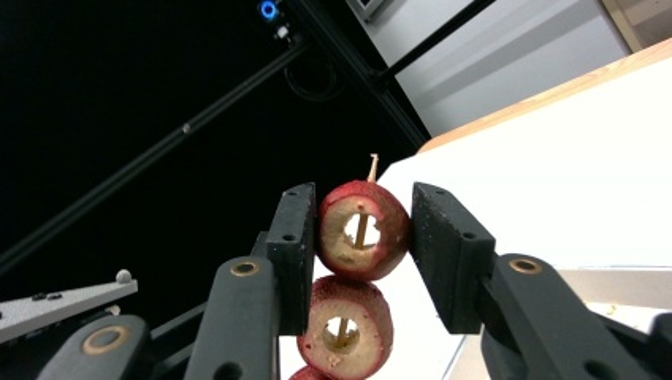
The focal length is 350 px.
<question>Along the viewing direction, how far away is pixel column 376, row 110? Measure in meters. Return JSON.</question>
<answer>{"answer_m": 1.49}</answer>
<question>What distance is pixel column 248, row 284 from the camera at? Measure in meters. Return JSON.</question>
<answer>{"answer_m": 0.06}</answer>
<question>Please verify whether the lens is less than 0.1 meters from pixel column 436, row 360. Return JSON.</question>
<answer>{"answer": false}</answer>
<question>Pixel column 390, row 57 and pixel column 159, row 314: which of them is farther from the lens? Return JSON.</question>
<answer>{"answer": "pixel column 390, row 57"}</answer>
